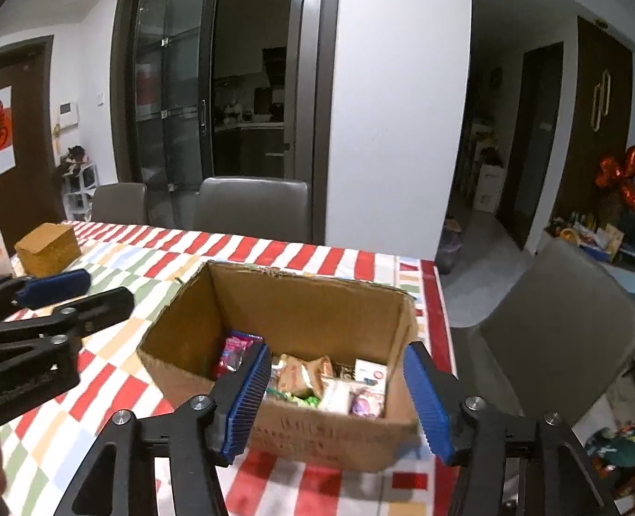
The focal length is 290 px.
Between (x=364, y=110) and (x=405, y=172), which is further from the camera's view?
(x=405, y=172)

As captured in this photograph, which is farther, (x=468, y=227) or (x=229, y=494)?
(x=468, y=227)

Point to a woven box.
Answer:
[48,248]

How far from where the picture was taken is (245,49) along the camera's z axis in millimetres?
2876

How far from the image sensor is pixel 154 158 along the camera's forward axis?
1.659 m

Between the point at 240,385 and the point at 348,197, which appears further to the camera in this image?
the point at 348,197

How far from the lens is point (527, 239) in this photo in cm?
213.1

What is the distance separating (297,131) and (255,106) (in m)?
2.458

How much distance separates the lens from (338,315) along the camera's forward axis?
0.310 metres

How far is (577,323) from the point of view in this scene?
1.282ft

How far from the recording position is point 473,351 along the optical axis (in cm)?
67.0

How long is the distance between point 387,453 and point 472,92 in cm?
429.7

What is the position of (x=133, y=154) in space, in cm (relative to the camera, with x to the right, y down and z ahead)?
(-134.0, -75.3, 166.2)

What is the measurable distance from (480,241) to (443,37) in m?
1.959

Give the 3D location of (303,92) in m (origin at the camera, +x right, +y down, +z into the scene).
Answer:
(-0.087, -0.864, 1.313)

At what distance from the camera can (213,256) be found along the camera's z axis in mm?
618

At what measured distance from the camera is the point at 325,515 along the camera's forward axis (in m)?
0.198

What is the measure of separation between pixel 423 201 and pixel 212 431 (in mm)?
1374
